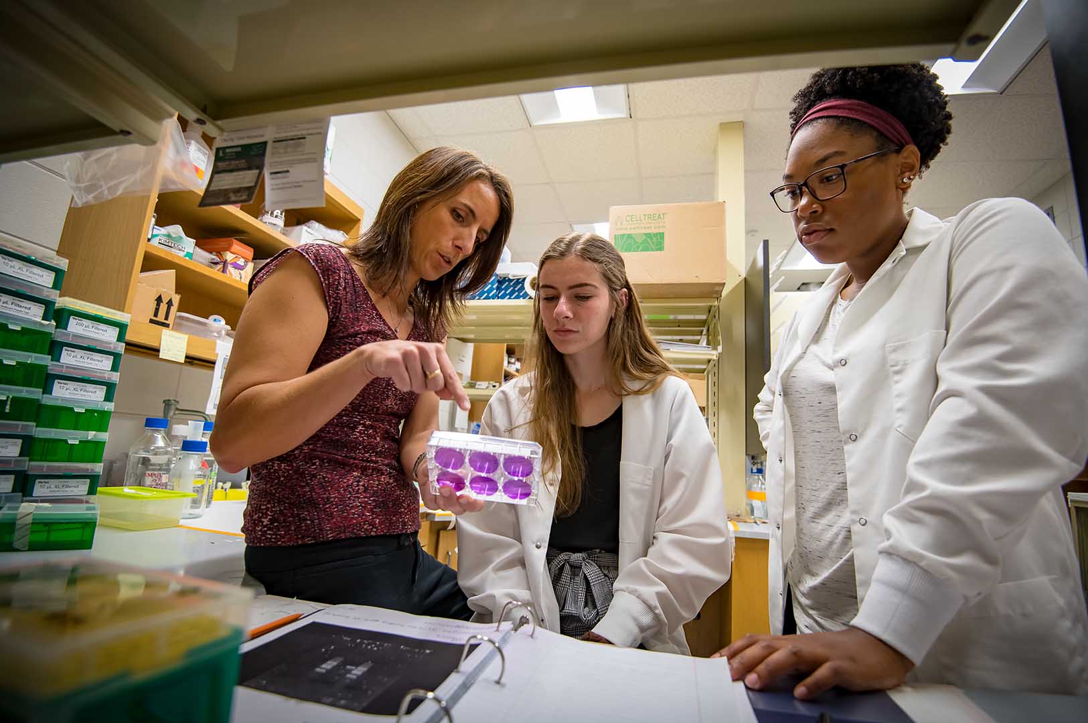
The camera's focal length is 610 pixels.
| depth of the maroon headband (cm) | 73 |
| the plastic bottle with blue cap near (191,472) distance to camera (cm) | 117 |
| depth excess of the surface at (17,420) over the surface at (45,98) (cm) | 20 |
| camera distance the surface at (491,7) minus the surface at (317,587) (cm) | -24 |
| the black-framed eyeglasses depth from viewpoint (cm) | 74 |
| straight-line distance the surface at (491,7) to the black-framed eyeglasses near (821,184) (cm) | 49 |
